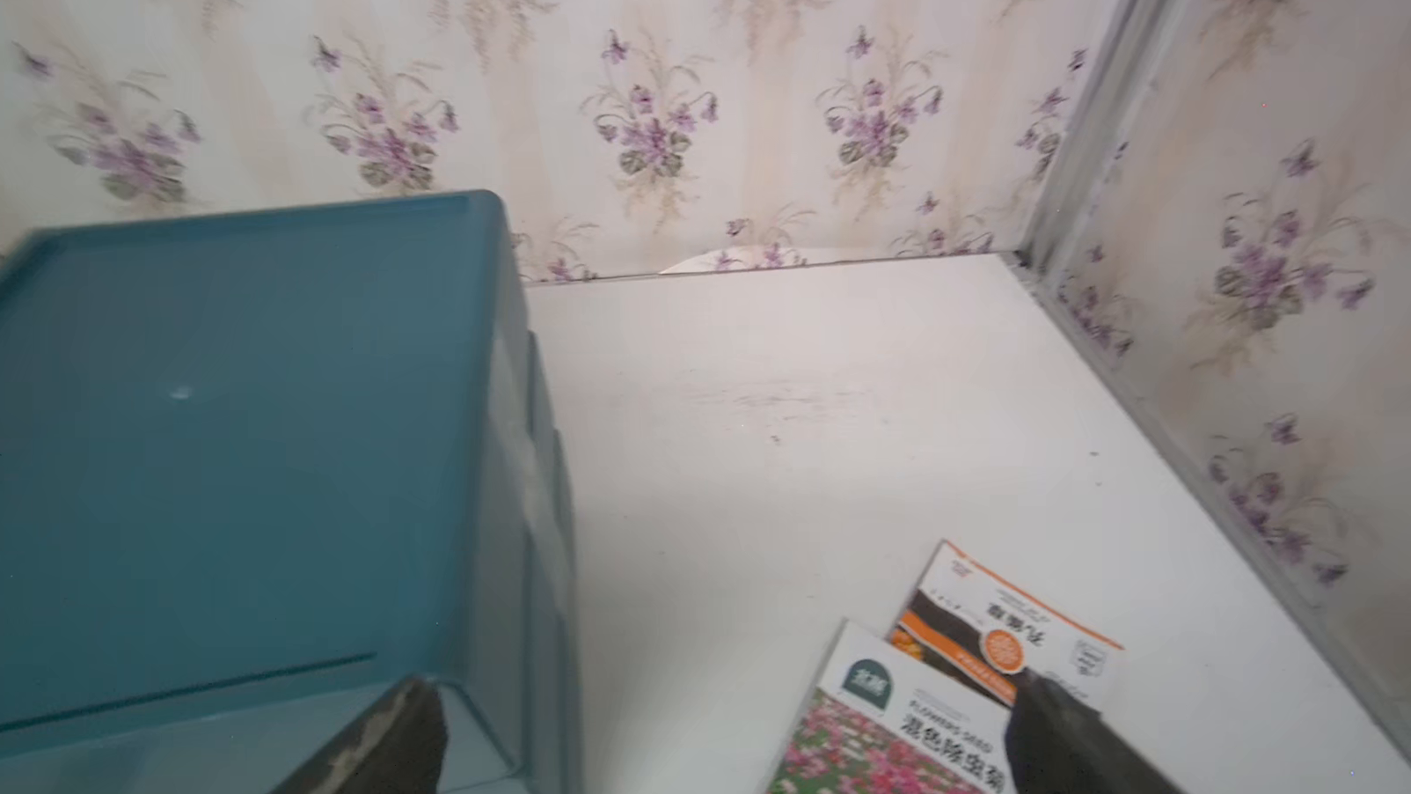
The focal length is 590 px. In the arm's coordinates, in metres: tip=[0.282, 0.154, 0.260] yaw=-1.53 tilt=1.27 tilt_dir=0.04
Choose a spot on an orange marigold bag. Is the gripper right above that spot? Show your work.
Orange marigold bag: pixel (1005, 626)
Spot straight below the gripper: below the image
Error right in the image: about 0.183 m
Error up in the image: about 0.133 m
Image right, in the arm's axes = (cos(yaw), sin(yaw)) = (cos(-1.53), sin(-1.53)) = (0.041, -0.999)
Image up, in the arm's axes = (-sin(yaw), cos(yaw)) = (0.999, 0.041)
Move = error right * image right + error up * image up = 0.183 * (0.041, -0.999) + 0.133 * (0.999, 0.041) = (0.140, -0.177) m
New position = tip + move = (0.282, 0.154) + (0.140, -0.177) = (0.422, -0.023) m
Length of the move = sqrt(0.140^2 + (-0.177)^2) = 0.226 m
Lined up (within 0.02 m)? 0.226 >= 0.02, so no
